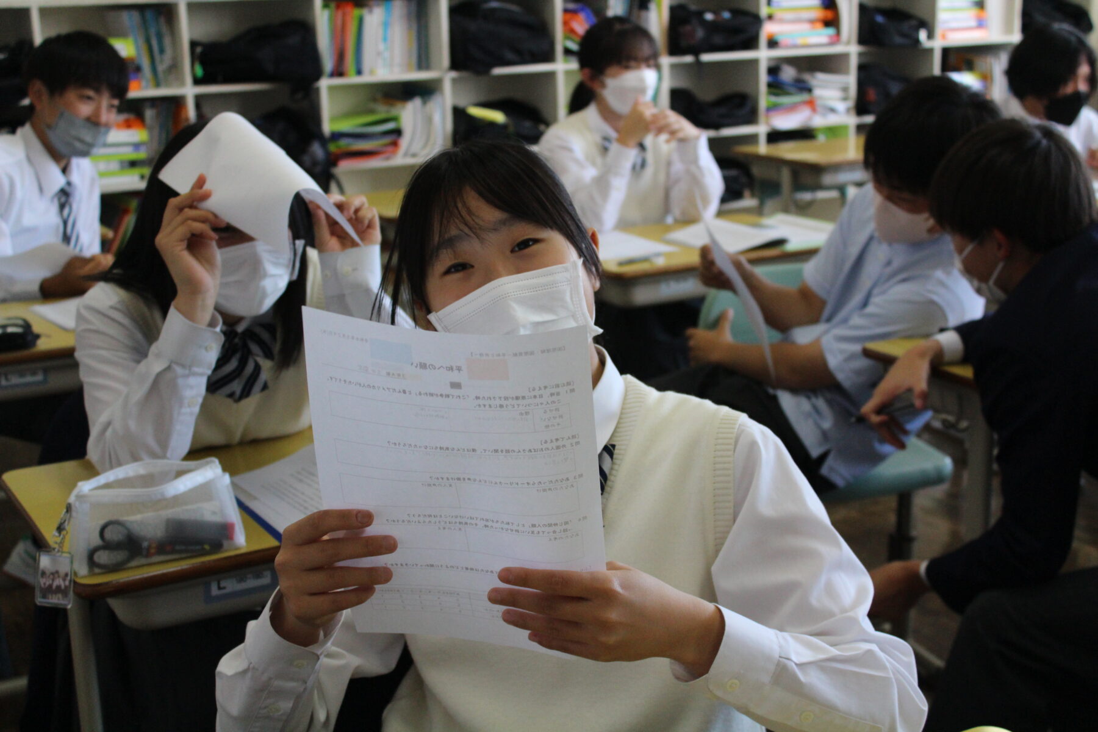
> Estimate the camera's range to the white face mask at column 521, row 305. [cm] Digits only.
131.0
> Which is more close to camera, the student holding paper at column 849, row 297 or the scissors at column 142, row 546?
scissors
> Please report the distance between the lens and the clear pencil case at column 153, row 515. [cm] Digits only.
161.0
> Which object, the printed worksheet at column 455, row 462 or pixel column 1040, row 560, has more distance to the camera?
pixel column 1040, row 560
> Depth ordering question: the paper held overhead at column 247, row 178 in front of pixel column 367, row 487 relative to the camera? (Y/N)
N
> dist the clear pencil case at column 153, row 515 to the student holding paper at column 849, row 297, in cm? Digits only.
131.2
